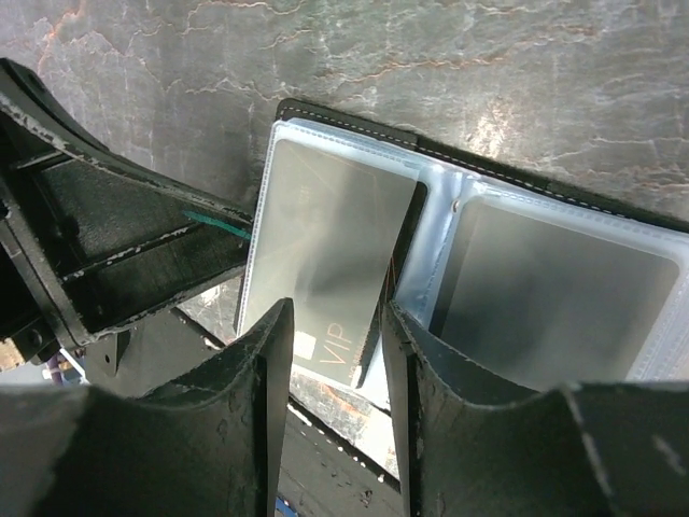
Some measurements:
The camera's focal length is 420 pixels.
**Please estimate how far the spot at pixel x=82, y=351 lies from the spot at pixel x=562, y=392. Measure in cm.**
approx 36.5 cm

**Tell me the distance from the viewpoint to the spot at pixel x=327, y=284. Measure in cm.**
The spot at pixel x=327, y=284 sits about 15.2 cm away.

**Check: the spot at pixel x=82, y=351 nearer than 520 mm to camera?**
Yes.

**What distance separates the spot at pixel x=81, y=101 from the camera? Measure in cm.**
25.9 cm.

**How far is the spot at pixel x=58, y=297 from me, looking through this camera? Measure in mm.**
It's 138 mm away.

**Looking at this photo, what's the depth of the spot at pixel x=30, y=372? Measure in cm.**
It's 38.2 cm away.

